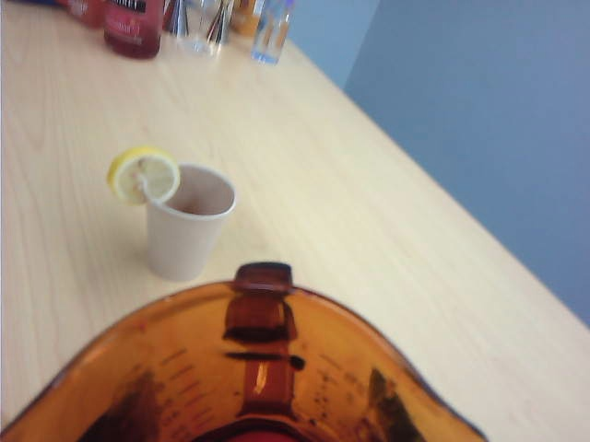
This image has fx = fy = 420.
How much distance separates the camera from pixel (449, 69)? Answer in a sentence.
Judging by eye, pixel (449, 69) is 78.3 in from the camera.
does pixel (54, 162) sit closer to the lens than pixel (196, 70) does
Yes
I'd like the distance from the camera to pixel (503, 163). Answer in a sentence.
Pixel (503, 163) sits 67.1 in from the camera.
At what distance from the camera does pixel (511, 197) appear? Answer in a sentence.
The depth of pixel (511, 197) is 65.7 in.
